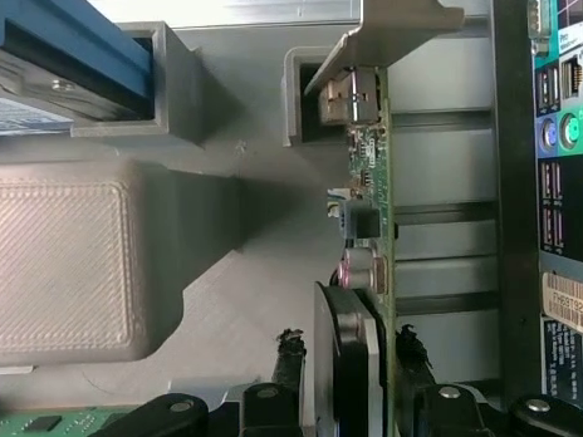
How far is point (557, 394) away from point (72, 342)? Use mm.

Roughly 193 millimeters in a straight line.

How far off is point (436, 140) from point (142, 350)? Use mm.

About 168 millimeters.

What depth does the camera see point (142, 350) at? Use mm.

That's 72 millimeters.

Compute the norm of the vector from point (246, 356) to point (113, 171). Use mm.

They're about 160 millimeters apart.

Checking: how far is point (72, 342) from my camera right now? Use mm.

Close to 71 millimeters.

